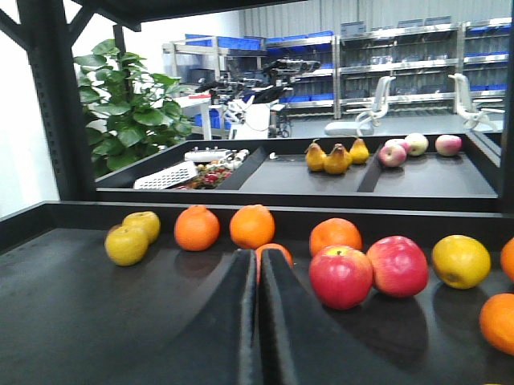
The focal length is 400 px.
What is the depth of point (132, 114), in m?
2.40
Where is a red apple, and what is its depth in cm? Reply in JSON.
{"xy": [448, 144], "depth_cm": 138.6}
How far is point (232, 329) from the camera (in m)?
0.07
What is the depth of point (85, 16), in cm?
111.2
